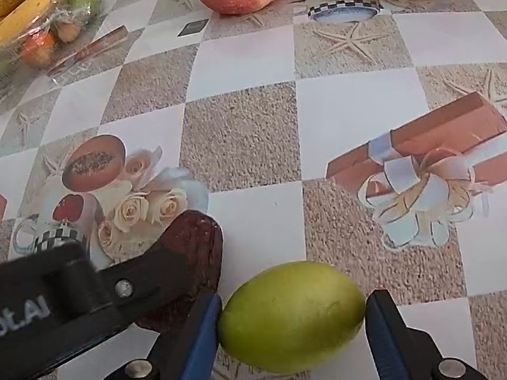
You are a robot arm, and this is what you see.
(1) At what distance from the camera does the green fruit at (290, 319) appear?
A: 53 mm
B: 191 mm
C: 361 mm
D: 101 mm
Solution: D: 101 mm
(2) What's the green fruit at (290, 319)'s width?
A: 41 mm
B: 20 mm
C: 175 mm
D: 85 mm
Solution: A: 41 mm
